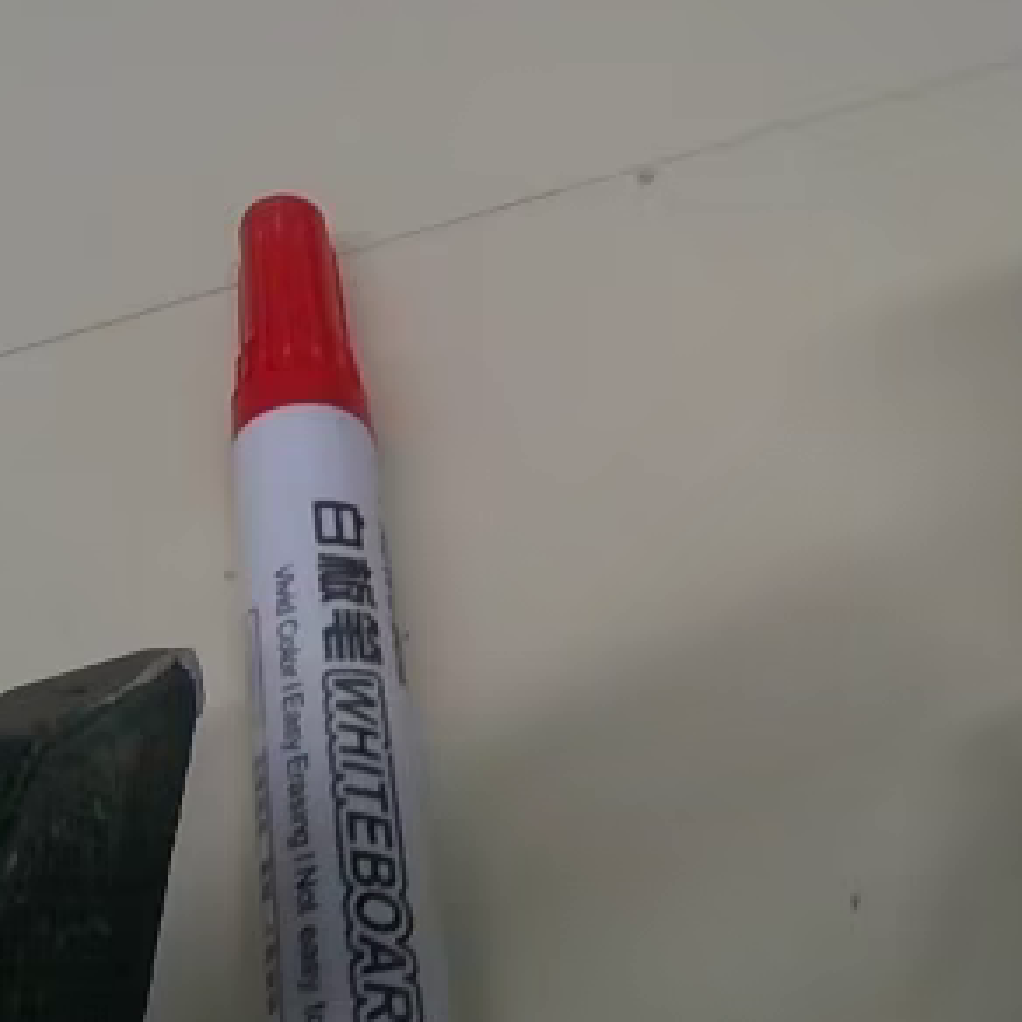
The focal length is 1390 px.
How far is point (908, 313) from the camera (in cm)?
15.6
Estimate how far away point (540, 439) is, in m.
0.15
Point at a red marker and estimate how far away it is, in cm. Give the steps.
Position in the image: (323, 887)
Opposite edges: (258, 810), (419, 799)
Apparent span = √((419 - 258)² + (810 - 799)²) = 161 px
Actual span ≈ 1.3 cm
Distance = focal length × actual span / apparent span = 1390 × 1.3 / 161 = 11.2 cm
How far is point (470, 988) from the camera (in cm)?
11.5
